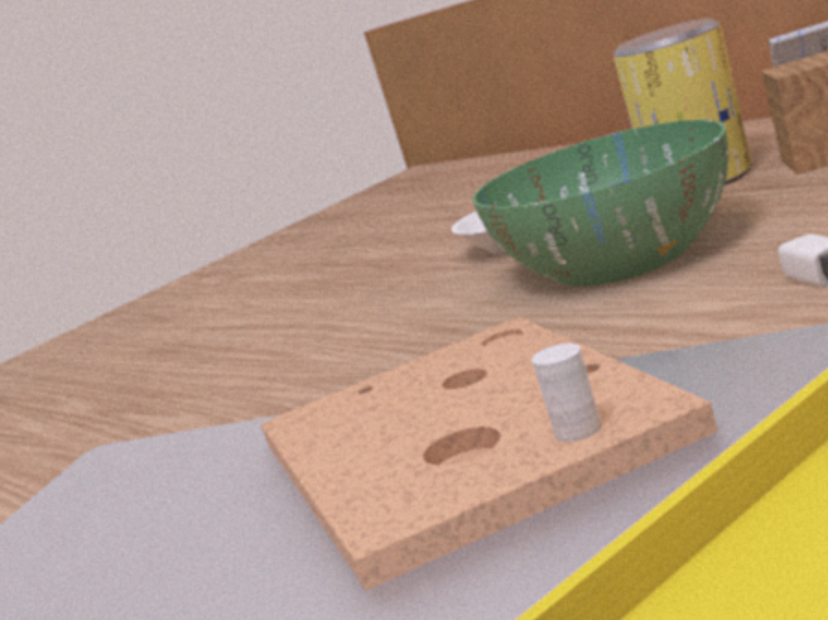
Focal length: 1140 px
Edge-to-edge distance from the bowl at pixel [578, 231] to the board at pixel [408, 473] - 2.0 inches
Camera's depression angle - 16 degrees
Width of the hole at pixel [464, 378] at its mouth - 0.9 inches
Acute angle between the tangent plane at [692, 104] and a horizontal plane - 90 degrees
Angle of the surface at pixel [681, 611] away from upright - 90 degrees
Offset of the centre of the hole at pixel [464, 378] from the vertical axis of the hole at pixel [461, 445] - 3.1 inches
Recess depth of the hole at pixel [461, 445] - 0.4 inches
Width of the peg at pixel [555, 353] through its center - 0.8 inches
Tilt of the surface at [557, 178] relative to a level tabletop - 77 degrees
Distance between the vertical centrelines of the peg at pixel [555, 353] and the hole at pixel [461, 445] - 2.0 inches
